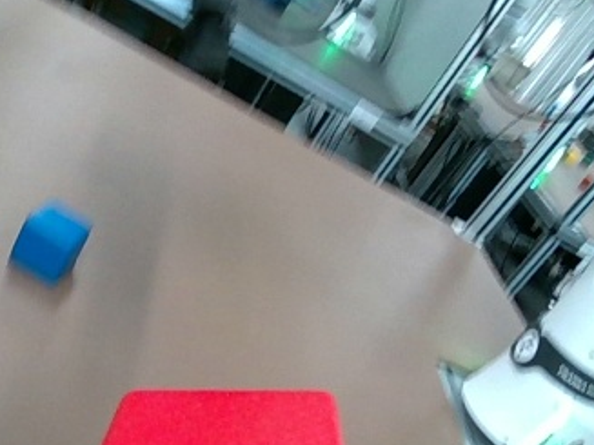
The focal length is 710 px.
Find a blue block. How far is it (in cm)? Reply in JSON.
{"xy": [53, 237], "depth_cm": 65.0}
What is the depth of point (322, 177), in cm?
133.6
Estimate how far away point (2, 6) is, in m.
1.15
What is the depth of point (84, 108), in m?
1.01
